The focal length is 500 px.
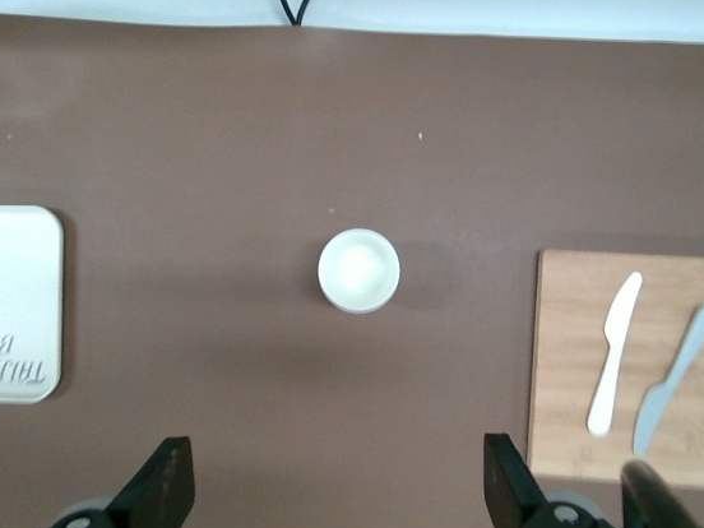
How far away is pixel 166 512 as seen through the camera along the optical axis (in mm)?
132

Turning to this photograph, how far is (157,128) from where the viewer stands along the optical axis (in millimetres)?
563

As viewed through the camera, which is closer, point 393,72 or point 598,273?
point 598,273

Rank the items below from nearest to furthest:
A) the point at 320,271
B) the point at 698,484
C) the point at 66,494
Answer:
1. the point at 320,271
2. the point at 698,484
3. the point at 66,494

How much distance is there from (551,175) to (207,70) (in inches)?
15.73

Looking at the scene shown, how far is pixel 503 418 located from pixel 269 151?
38.9cm

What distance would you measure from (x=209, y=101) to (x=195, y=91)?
20 mm

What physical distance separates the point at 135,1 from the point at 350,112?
0.280m

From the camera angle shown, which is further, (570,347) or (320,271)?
(570,347)

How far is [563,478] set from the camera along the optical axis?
0.520 meters

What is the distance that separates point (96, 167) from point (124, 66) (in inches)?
4.69

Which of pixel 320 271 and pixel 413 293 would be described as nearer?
pixel 320 271

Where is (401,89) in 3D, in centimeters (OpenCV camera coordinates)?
(5.4, -19.2, 54.0)

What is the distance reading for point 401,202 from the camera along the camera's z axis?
0.539m

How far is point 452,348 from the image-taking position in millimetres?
533

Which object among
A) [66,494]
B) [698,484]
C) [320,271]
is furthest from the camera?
[66,494]

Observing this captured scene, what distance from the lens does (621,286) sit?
50.5 cm

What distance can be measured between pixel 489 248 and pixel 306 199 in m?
0.206

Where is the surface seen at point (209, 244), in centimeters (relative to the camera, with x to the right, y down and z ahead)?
(-15.8, -2.2, 55.7)

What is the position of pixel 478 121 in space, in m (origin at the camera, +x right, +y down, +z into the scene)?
(0.139, -0.155, 0.533)

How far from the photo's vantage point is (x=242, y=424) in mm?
552

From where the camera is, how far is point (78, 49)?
0.572 metres

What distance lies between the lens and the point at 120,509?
0.380 feet
